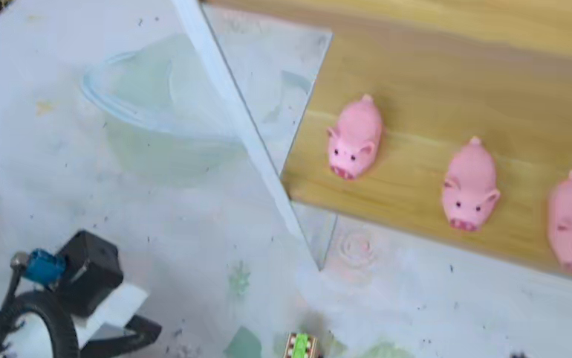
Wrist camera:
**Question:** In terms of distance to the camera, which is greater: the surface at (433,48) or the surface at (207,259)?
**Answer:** The surface at (207,259)

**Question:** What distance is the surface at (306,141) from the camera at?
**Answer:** 13 inches

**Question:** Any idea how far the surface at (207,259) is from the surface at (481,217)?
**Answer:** 11 inches

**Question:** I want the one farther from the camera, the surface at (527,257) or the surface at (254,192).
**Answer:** The surface at (254,192)

